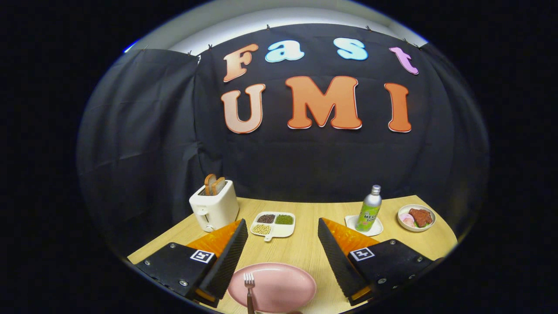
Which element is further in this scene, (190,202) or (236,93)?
(236,93)

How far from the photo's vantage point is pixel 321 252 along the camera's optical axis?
328 mm

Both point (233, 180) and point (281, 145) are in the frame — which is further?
point (233, 180)

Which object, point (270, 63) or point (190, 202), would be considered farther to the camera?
point (270, 63)

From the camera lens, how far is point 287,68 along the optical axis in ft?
1.981

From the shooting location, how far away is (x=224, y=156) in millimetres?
867

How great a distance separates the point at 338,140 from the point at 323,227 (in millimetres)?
600

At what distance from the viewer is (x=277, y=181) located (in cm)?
79.8

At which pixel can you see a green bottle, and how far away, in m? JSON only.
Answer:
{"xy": [369, 210], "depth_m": 0.352}

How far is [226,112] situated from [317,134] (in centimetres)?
54.8

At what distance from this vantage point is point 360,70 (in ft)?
1.631

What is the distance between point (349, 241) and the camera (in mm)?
87

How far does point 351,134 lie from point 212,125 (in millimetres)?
826

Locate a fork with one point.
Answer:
[249, 285]

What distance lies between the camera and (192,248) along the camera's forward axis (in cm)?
6.8

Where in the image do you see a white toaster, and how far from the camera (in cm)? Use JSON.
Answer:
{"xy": [214, 209], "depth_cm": 38.1}

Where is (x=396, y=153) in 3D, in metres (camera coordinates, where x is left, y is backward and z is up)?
(-0.590, -0.564, 0.054)

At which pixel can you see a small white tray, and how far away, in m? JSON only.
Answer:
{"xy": [348, 221], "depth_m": 0.456}

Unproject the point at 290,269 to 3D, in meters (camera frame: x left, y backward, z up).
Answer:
(-0.020, -0.257, -0.305)

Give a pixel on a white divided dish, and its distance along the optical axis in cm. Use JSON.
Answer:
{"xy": [274, 223], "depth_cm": 48.5}

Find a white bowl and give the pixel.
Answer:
[416, 218]

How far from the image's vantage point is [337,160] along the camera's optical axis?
670 millimetres

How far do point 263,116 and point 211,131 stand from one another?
39.2cm
